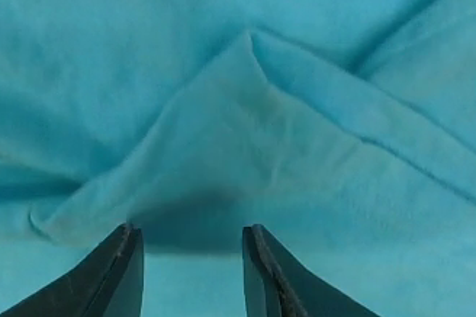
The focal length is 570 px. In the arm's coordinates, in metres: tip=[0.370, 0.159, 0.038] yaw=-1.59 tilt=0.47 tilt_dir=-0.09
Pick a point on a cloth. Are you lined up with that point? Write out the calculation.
Cloth: at (353, 29)
Spot straight below the gripper: (189, 209)
Offset right in the image ≈ 0.043 m
Offset up in the image ≈ 0.051 m
Image right, in the arm's axes = (cos(yaw), sin(yaw)) = (cos(-1.59), sin(-1.59)) = (-0.019, -1.000)
Image up, in the arm's axes = (-sin(yaw), cos(yaw)) = (1.000, -0.019)
Move = offset right × image right + offset up × image up = 0.043 × (-0.019, -1.000) + 0.051 × (1.000, -0.019) = (0.050, -0.044) m
New position = tip + move = (0.370, 0.159) + (0.050, -0.044) = (0.420, 0.115) m
Length of the move = √(0.050² + (-0.044)²) = 0.067 m
Lined up (within 0.02 m)? 0.067 ≥ 0.02, so no
